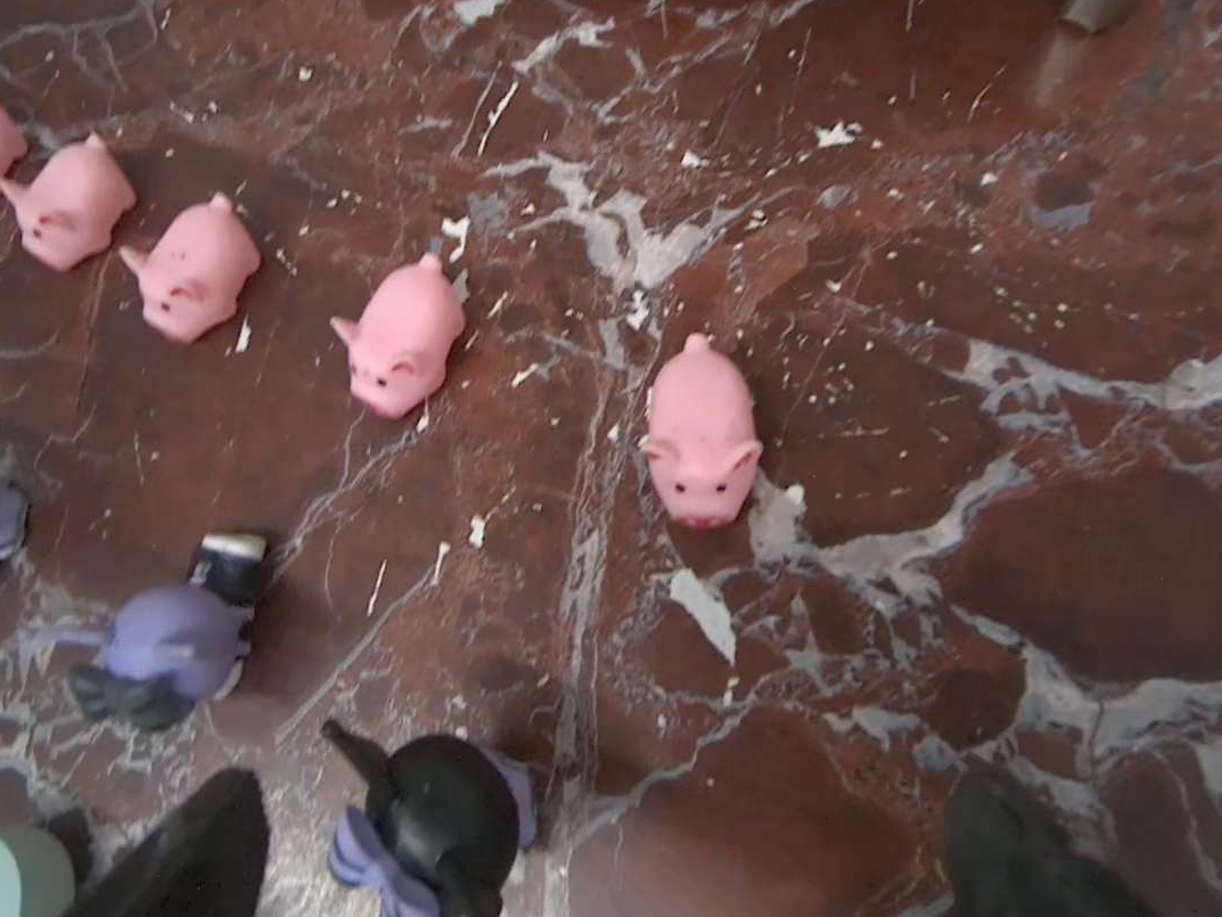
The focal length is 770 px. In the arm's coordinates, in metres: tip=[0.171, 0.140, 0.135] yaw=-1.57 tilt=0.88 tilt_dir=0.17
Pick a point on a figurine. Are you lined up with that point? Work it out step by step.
Figurine: at (439, 833)
Going straight down, the gripper lands at: (683, 754)
Gap right in the image: about -0.050 m
Gap up in the image: about -0.013 m
Image right, in the arm's axes = (cos(yaw), sin(yaw)) = (cos(-1.57), sin(-1.57)) = (0.001, -1.000)
Image up, in the arm's axes = (-sin(yaw), cos(yaw)) = (1.000, 0.001)
Move = gap right * image right + gap up * image up = -0.050 * (0.001, -1.000) + (-0.013) * (1.000, 0.001) = (-0.013, 0.050) m
Target = tip + move = (0.171, 0.140) + (-0.013, 0.050) = (0.158, 0.190) m
Length of the move = sqrt((-0.013)^2 + 0.050^2) = 0.052 m
Lined up (within 0.02 m)? 0.052 >= 0.02, so no
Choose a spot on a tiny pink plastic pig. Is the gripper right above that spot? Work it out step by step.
Tiny pink plastic pig: at (409, 325)
Going straight down, the gripper lands at: (683, 754)
Gap right in the image: about -0.079 m
Gap up in the image: about 0.117 m
Image right, in the arm's axes = (cos(yaw), sin(yaw)) = (cos(-1.57), sin(-1.57)) = (0.001, -1.000)
Image up, in the arm's axes = (-sin(yaw), cos(yaw)) = (1.000, 0.001)
Move = gap right * image right + gap up * image up = -0.079 * (0.001, -1.000) + 0.117 * (1.000, 0.001) = (0.117, 0.079) m
Target = tip + move = (0.171, 0.140) + (0.117, 0.079) = (0.288, 0.219) m
Length of the move = sqrt(0.117^2 + 0.079^2) = 0.141 m
Lined up (within 0.02 m)? 0.141 >= 0.02, so no
